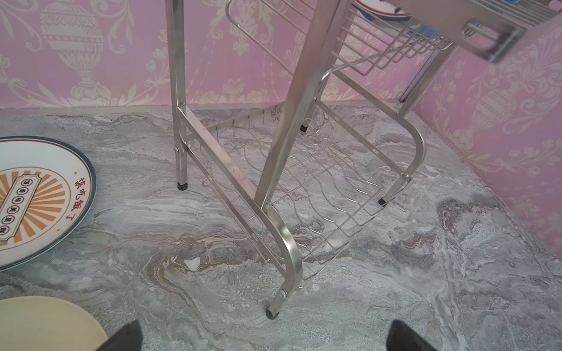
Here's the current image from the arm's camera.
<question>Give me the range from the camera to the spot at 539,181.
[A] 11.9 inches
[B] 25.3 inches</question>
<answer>B</answer>
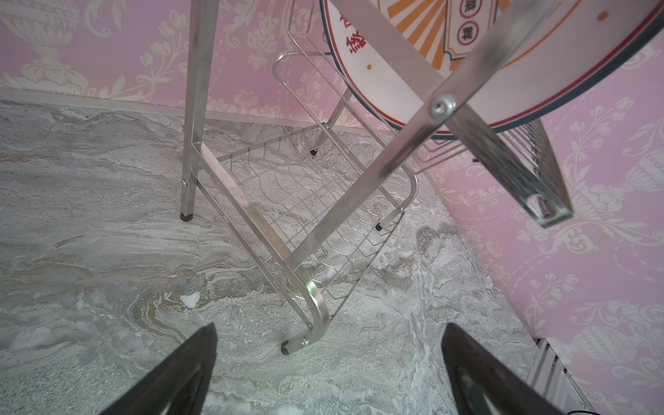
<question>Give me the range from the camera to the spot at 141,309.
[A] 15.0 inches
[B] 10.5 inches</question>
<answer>B</answer>
